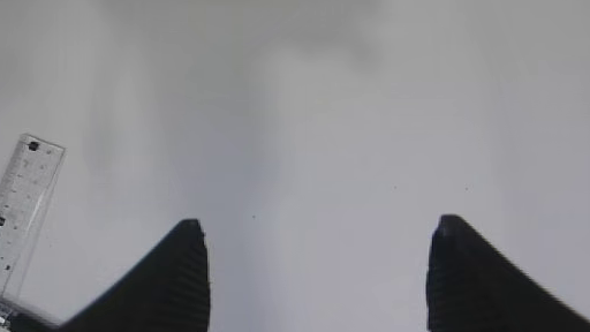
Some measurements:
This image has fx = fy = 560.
1. Lateral offset, tool tip to the ruler?
Left 7.5 inches.
2. How far forward of the tool tip is the ruler, along the tool axis?
Approximately 8.0 inches.
